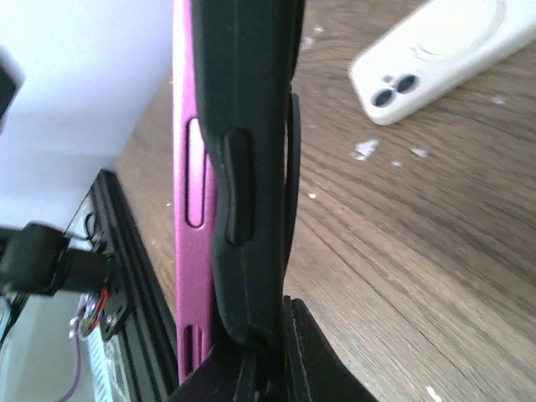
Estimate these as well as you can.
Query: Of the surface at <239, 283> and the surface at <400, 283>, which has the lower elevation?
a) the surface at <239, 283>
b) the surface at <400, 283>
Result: b
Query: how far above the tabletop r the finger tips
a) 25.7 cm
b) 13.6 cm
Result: b
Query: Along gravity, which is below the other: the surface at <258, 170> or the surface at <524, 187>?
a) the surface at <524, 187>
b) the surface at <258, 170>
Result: a
